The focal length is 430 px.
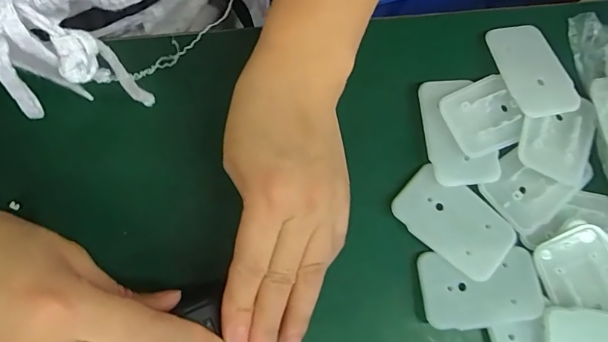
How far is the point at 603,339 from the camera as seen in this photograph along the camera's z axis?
0.742 feet

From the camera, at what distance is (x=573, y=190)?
25.3 centimetres

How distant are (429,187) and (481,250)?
0.046 meters

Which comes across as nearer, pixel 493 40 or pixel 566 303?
pixel 566 303

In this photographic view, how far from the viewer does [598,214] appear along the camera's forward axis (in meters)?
0.253

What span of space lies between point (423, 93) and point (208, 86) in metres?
0.136

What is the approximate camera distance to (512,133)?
261 mm

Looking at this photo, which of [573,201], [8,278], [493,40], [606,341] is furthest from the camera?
[493,40]

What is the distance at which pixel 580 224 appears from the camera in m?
0.245

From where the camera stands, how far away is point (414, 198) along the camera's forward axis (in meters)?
0.256

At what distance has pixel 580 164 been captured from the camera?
256 millimetres

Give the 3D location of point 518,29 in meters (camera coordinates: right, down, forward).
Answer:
(0.143, -0.095, 0.286)

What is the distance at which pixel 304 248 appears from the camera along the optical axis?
213 millimetres

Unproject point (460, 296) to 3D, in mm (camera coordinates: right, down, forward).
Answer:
(88, 71, 238)

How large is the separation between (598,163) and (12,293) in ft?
1.022

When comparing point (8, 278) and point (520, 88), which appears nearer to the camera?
point (8, 278)

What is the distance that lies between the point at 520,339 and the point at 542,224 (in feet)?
0.221

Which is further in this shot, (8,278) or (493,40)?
(493,40)

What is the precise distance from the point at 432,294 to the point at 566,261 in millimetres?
80

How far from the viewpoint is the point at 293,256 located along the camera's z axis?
8.38 inches

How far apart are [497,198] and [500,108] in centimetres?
5.7

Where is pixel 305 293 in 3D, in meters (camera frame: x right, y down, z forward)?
(0.001, 0.064, 0.222)

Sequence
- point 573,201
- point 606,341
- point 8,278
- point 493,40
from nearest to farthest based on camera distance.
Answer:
point 8,278 → point 606,341 → point 573,201 → point 493,40
